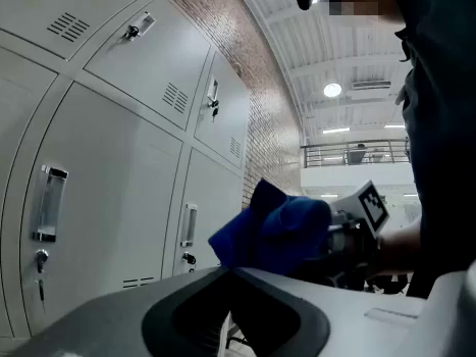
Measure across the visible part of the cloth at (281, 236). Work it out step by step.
Real size: about 8.6 cm
Opposite edges: (234, 219), (318, 249)
Apparent size = sqrt((318 - 234)^2 + (249 - 219)^2) = 89 px
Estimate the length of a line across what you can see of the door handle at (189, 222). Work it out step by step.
Real size: about 10.6 cm
Opposite edges: (186, 245), (192, 204)
Apparent size = sqrt((192 - 186)^2 + (245 - 204)^2) = 41 px
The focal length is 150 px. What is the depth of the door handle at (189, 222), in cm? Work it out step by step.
Depth = focal length * real size / apparent size = 150 * 10.6 / 41 = 38.8 cm
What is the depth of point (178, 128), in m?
0.35
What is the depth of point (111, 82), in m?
0.21
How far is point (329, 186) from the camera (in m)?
4.36
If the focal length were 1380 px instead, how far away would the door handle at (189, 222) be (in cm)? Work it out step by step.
Depth = focal length * real size / apparent size = 1380 * 10.6 / 41 = 356.8 cm
